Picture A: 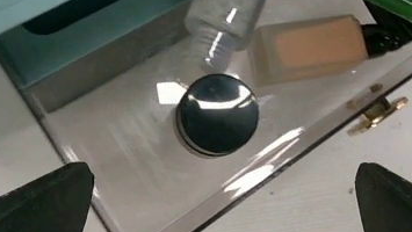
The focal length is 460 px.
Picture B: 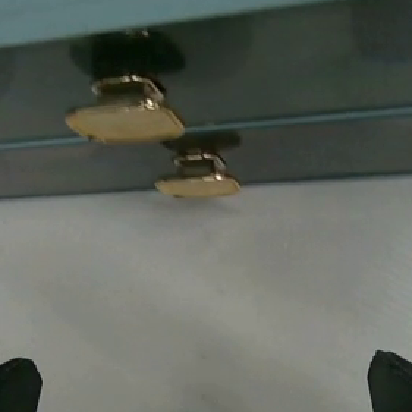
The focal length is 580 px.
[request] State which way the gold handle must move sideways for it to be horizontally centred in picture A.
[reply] left
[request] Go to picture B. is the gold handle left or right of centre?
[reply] left
